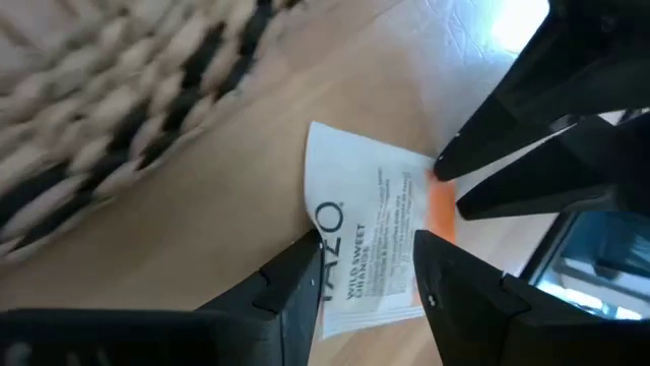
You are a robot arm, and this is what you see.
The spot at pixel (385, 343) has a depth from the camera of 14.5 cm.
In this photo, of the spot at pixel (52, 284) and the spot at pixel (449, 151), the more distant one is the spot at pixel (449, 151).
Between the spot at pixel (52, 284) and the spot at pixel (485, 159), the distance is 14.4 cm.
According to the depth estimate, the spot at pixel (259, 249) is 9.8 cm from the camera.
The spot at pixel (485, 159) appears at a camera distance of 13.5 cm.
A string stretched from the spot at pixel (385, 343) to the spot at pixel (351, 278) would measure 4.4 cm.
